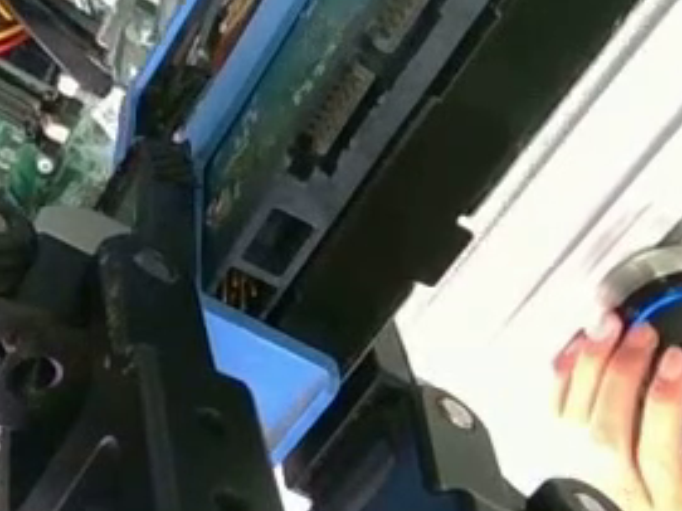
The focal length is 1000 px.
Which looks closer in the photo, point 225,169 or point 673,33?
point 225,169

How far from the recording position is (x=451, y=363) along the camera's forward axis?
0.518 meters

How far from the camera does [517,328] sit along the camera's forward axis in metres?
0.512

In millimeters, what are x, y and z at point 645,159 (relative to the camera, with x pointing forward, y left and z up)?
(476, -134, 42)

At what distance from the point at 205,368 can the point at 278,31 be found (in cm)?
5.9

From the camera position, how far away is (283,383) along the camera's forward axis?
121 millimetres

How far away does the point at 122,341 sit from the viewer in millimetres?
101

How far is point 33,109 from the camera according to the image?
400 mm

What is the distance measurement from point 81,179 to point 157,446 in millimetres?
362

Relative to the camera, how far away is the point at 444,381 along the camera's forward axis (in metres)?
0.522

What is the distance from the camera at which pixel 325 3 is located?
13.0 centimetres

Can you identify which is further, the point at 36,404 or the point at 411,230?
the point at 411,230

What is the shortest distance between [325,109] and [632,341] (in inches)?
14.96

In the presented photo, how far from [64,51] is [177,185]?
0.208 meters

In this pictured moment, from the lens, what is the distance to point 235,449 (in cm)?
8.6

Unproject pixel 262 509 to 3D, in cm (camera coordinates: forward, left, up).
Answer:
(8.1, 0.6, -2.1)

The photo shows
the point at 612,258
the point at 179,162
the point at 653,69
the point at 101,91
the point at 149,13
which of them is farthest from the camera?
the point at 612,258

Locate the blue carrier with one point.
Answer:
(250, 363)
